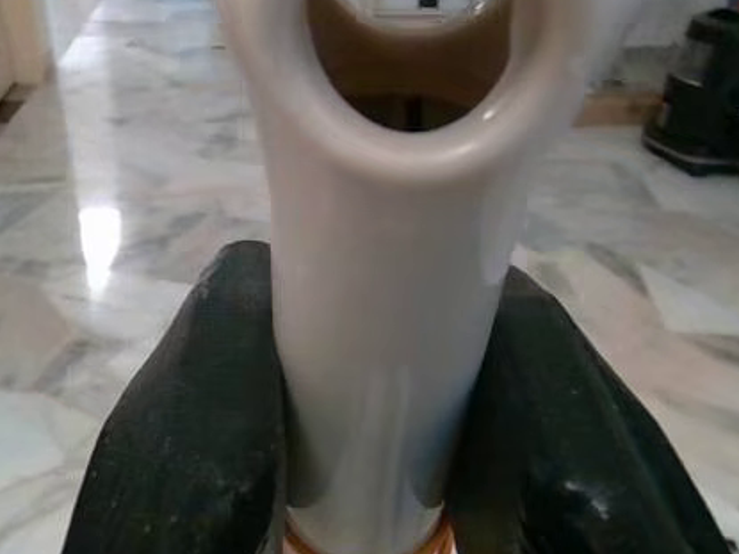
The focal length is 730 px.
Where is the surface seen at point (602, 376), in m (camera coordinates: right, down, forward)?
(0.023, 0.010, 0.075)

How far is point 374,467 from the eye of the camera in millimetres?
74

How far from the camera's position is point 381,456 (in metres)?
0.073

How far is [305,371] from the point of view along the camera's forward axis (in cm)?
6.7

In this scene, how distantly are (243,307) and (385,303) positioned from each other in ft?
0.064

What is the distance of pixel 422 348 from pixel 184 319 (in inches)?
1.14

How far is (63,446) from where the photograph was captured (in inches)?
42.67

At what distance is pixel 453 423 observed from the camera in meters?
0.074

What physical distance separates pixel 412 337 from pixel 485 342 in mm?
11

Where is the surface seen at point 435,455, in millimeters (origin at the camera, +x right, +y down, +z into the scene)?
(7, 18, 76)

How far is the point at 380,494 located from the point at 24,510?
1072mm

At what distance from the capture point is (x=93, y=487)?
63mm

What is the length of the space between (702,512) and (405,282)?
3.4cm

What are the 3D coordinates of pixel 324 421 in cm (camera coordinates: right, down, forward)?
(-0.4, 1.4, 7.0)

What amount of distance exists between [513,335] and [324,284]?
0.082 feet

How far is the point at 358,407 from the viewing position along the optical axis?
0.223ft

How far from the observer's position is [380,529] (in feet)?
0.268

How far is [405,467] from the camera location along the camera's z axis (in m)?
0.075
